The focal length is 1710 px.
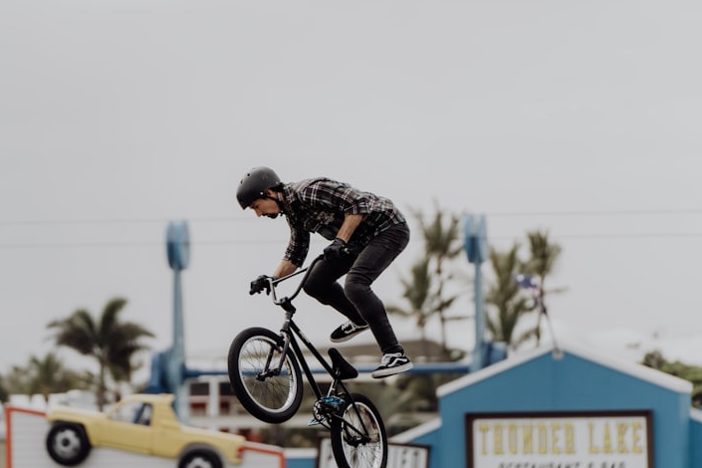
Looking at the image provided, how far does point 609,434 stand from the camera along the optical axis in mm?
44522

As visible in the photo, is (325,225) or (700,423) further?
(700,423)

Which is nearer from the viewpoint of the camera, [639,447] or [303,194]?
[303,194]

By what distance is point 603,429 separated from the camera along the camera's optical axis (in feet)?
146

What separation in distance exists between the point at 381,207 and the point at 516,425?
101ft

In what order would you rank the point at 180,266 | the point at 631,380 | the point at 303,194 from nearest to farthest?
the point at 303,194
the point at 631,380
the point at 180,266

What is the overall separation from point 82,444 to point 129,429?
1308 mm

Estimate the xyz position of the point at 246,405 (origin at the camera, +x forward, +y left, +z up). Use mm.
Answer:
(14653, 898, -1475)

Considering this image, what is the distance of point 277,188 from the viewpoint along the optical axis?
1432cm

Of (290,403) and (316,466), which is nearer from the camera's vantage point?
(290,403)

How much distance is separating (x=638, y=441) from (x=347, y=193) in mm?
31761

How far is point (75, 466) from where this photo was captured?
4506 centimetres

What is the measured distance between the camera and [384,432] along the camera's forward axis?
52.5 ft

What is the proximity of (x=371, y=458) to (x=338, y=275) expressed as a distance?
84.2 inches

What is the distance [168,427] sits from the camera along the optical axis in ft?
149

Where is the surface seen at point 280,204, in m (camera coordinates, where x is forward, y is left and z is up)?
(14.41, 0.60, 0.25)

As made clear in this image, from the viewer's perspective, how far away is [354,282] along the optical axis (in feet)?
47.5

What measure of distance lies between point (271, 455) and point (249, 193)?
1242 inches

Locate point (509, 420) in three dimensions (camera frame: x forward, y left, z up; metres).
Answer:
(44.68, -4.13, -4.87)

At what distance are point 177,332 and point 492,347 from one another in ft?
35.2

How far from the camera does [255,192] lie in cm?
1424

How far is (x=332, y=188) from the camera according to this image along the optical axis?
14.4 meters

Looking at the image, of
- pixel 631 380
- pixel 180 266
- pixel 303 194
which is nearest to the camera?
pixel 303 194
